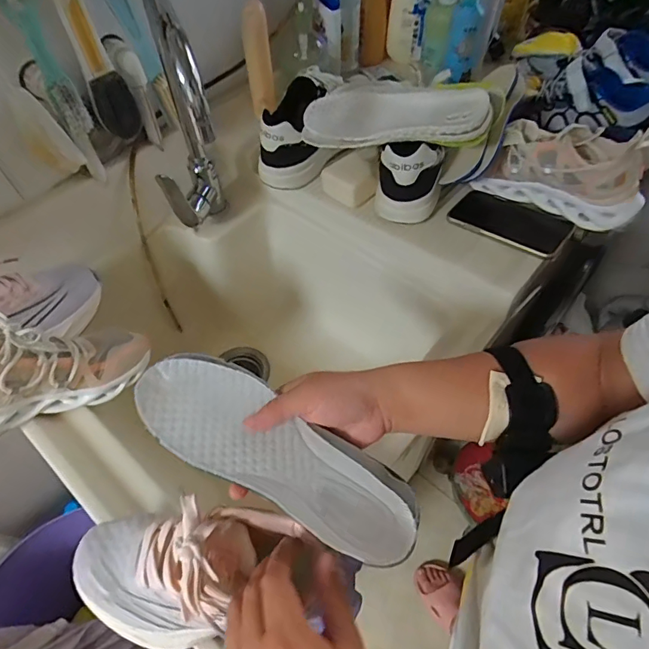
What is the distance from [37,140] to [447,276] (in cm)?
55.2

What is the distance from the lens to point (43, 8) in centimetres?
48.9

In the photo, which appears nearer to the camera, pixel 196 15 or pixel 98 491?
pixel 98 491

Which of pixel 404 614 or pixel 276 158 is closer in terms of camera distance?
pixel 276 158

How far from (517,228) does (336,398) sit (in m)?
0.470

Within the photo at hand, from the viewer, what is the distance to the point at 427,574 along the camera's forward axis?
1.186 metres

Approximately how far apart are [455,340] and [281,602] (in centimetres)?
41.3

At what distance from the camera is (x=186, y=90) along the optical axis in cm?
39.0

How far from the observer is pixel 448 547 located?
1.235 metres

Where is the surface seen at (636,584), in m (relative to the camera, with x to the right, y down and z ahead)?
(0.145, 0.121, 0.206)

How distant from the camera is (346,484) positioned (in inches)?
12.99

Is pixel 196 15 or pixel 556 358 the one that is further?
pixel 196 15

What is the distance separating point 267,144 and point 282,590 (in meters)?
0.575

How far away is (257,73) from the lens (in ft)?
2.364

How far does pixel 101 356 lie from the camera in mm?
527

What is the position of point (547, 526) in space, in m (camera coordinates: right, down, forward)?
(0.127, 0.115, 0.252)

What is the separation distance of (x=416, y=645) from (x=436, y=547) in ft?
0.778

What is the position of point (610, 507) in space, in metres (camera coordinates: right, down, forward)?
(0.147, 0.094, 0.227)

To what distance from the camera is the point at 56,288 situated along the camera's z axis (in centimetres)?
57.0

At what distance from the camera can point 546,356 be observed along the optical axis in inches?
14.32

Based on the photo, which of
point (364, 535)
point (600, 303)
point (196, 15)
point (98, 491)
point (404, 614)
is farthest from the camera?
point (600, 303)

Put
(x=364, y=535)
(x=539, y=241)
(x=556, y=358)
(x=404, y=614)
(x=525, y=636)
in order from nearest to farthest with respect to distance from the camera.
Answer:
(x=525, y=636) → (x=364, y=535) → (x=556, y=358) → (x=539, y=241) → (x=404, y=614)
